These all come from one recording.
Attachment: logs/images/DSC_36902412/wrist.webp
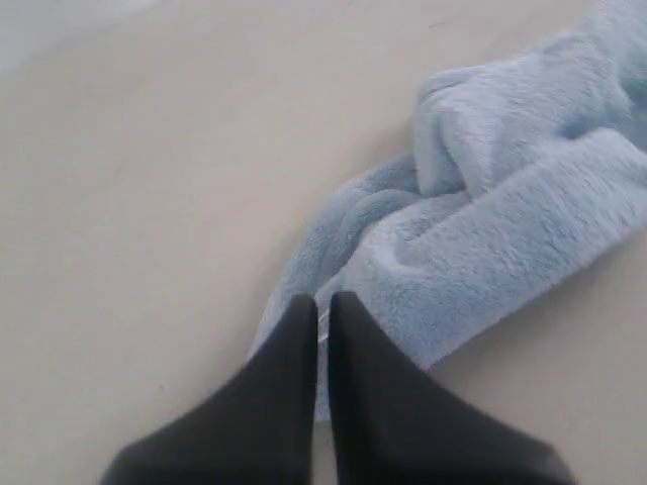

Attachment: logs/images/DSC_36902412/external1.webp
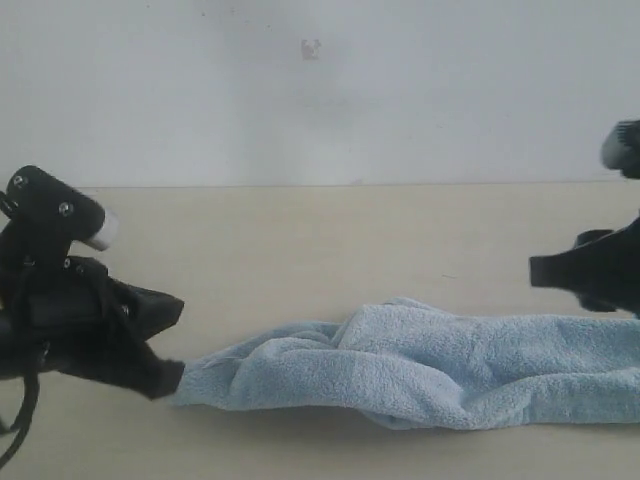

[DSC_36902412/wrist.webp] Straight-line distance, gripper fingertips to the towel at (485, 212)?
approximately 0.156 m
